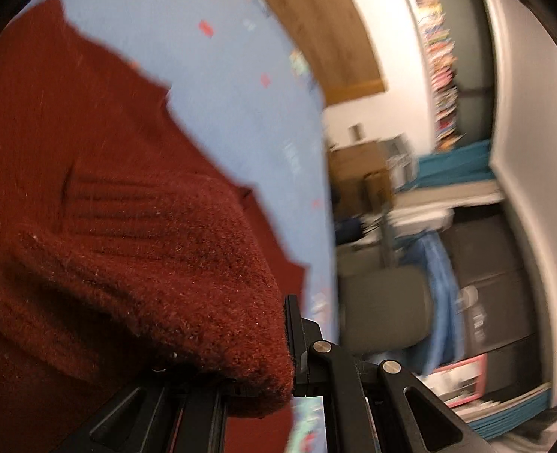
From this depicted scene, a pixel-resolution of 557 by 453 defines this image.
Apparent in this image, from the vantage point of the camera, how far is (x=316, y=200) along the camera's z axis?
0.762 metres

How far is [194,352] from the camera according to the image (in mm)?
54

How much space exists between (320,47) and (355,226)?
1.357m

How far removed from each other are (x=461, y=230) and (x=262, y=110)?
240.0 cm

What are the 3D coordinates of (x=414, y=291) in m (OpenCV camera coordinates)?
(0.593, 0.274, 0.851)

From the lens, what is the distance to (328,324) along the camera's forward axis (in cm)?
64.4

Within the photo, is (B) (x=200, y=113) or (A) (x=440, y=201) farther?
(A) (x=440, y=201)

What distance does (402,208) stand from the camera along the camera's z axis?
187.2 cm

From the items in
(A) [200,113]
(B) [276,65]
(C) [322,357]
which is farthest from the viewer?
(B) [276,65]

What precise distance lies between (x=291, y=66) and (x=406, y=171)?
129.2 cm

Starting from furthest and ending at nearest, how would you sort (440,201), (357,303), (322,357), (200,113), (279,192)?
1. (440,201)
2. (357,303)
3. (279,192)
4. (200,113)
5. (322,357)

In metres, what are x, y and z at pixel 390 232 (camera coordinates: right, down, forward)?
(0.760, 0.032, 1.443)

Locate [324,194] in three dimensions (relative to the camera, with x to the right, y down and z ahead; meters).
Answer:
(0.184, -0.126, 0.903)

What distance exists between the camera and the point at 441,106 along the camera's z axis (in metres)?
1.367

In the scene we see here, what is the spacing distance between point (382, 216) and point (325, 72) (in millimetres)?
1116

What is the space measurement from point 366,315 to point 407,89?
1.627m

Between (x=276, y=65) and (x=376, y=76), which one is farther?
(x=376, y=76)

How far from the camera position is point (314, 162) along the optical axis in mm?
841

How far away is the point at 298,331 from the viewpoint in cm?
8.3

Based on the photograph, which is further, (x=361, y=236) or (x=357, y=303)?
(x=361, y=236)

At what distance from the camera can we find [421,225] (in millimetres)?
1909

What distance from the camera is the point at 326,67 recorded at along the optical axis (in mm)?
1289

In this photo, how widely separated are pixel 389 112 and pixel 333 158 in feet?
2.084
